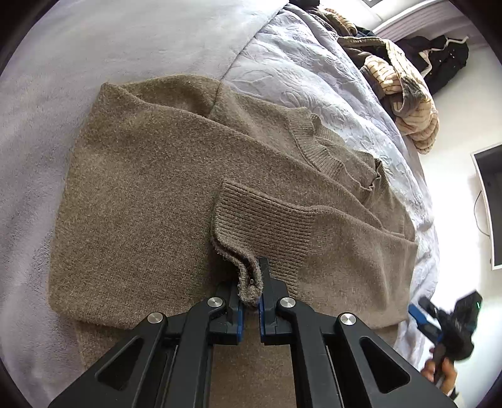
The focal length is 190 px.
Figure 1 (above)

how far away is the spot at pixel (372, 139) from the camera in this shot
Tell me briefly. The depth is 0.25 meters.
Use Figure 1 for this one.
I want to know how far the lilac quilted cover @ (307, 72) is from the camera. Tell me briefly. I'd say 0.23 meters.
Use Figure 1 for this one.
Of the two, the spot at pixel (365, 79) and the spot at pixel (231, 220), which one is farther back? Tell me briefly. It's the spot at pixel (365, 79).
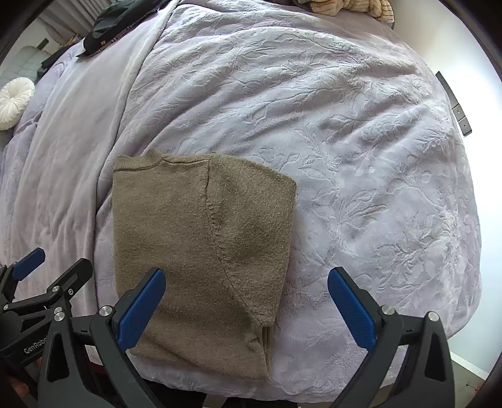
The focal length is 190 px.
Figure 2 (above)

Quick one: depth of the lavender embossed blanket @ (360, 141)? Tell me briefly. About 0.21 meters from the camera.
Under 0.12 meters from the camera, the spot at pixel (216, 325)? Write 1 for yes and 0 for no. 0
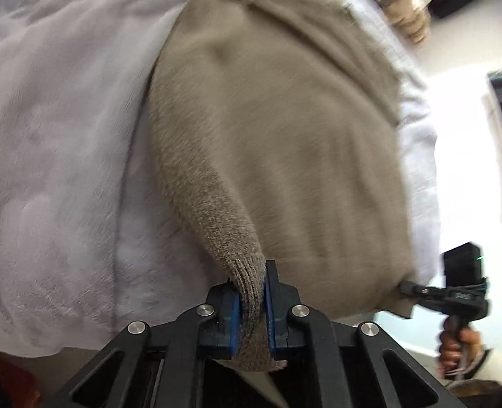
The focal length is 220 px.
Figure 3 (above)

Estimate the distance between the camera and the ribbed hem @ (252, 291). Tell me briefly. It's 0.10 meters away.
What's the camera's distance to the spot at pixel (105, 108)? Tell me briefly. Somewhere near 0.13 meters.
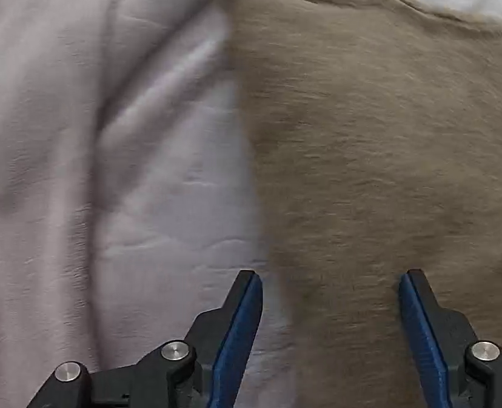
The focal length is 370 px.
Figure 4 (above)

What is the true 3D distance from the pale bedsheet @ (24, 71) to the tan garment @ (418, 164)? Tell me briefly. approx 0.20 meters
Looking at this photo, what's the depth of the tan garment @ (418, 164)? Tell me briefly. Close to 0.13 meters.
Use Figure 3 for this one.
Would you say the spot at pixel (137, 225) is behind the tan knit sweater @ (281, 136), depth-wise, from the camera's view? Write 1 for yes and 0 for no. 0
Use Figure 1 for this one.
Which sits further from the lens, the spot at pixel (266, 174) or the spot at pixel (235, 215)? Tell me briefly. Looks like the spot at pixel (266, 174).
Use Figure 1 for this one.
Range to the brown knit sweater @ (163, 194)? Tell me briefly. 0.10 meters from the camera.
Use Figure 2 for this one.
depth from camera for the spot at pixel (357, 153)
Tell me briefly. It's roughly 0.21 meters from the lens.
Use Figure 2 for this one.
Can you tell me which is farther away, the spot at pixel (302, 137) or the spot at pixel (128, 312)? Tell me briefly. That would be the spot at pixel (302, 137).
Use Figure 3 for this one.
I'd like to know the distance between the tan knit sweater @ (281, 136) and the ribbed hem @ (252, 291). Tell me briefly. Around 0.14 meters, point to point.
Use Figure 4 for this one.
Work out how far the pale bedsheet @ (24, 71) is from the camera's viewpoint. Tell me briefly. Maybe 0.16 meters.
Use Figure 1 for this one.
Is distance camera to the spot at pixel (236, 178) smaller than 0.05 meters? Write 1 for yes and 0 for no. 0
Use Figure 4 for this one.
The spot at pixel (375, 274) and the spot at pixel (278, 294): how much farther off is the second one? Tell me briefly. Estimated 0.02 meters.
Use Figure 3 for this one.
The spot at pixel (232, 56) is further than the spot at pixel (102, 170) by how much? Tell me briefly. That's about 0.05 meters.
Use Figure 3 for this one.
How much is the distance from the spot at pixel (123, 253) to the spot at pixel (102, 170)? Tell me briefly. I get 0.06 meters.
